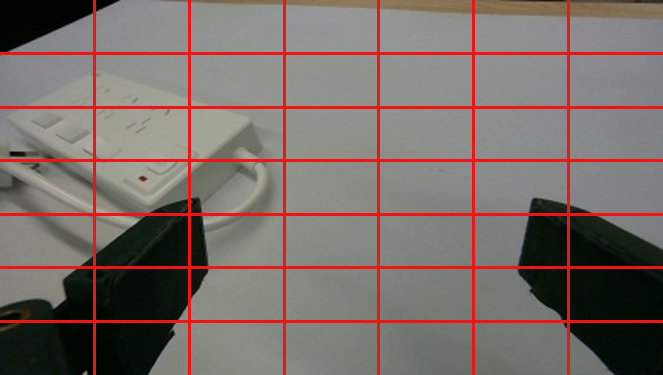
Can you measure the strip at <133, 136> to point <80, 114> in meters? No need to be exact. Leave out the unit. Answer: 0.07
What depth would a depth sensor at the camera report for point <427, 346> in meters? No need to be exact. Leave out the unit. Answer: 0.14
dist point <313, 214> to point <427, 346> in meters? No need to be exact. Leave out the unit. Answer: 0.09
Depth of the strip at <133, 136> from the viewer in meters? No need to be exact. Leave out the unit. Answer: 0.23
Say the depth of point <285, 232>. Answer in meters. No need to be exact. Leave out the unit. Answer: 0.19
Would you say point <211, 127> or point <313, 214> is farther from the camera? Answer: point <211, 127>
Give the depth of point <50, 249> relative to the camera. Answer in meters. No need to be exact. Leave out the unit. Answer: 0.20
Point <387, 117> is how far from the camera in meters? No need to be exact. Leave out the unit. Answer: 0.25
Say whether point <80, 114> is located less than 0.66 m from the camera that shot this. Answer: yes
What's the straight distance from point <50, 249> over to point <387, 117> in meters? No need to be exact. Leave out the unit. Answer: 0.23
